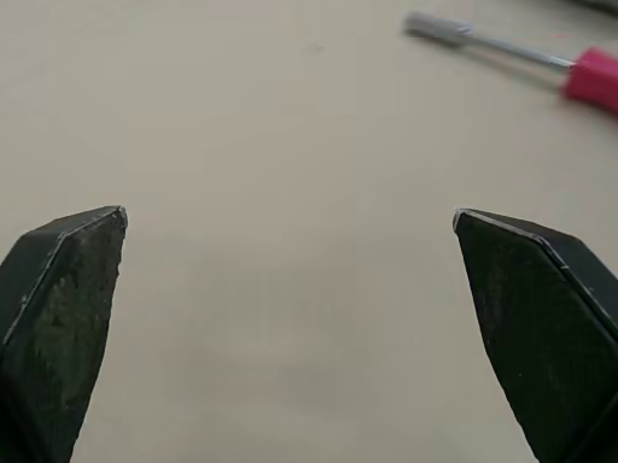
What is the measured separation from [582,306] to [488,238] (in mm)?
26

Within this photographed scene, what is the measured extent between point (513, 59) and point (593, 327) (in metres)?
0.222

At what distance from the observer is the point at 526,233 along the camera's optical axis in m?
0.076

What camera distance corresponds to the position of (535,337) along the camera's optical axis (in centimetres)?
7.2

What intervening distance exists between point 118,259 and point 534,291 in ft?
0.248

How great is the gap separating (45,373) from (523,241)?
7.3 centimetres

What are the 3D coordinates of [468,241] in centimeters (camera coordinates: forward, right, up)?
(9.6, 3.2, -0.2)

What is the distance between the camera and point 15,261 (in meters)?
0.064

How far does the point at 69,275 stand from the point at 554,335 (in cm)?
7.1

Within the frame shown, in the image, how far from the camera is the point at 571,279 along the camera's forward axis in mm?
66

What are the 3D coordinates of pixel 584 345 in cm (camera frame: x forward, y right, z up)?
(6.3, 3.6, -1.5)

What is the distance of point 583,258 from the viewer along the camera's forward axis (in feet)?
0.227

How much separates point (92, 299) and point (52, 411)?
0.020 meters

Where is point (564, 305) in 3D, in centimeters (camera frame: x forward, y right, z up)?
(6.7, 3.5, -1.0)

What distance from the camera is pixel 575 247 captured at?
0.071 metres

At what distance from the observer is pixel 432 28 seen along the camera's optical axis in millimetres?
271

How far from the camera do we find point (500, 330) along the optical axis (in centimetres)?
8.3

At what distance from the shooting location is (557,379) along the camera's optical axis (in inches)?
2.66
